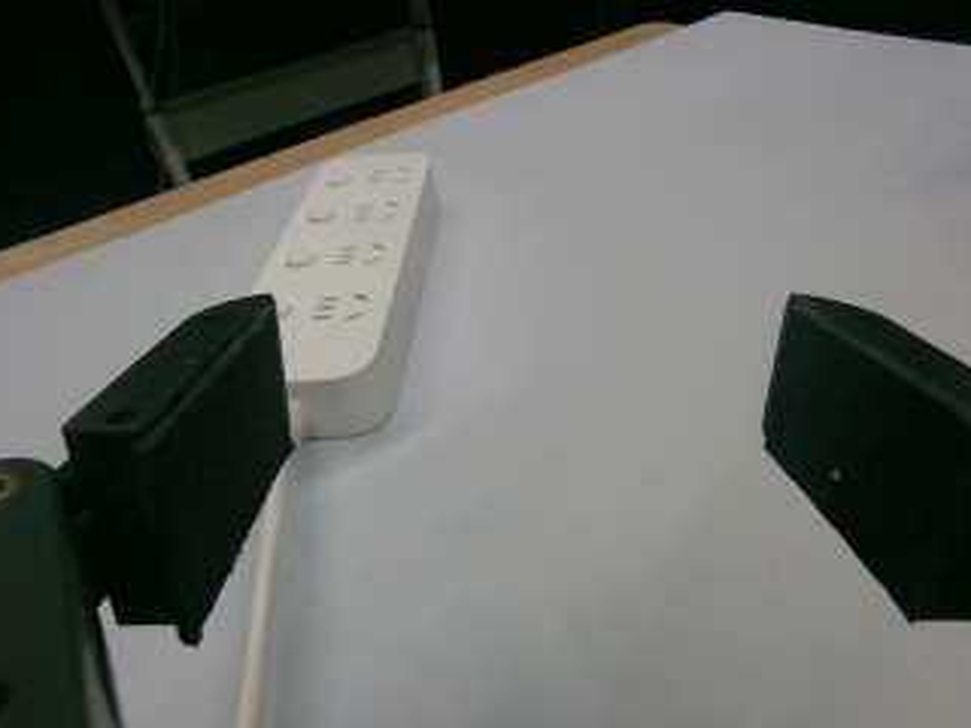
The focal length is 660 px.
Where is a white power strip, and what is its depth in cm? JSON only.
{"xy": [347, 274], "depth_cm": 29.7}
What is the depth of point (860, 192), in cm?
36.1
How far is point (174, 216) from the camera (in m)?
0.476
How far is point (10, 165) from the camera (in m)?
1.526
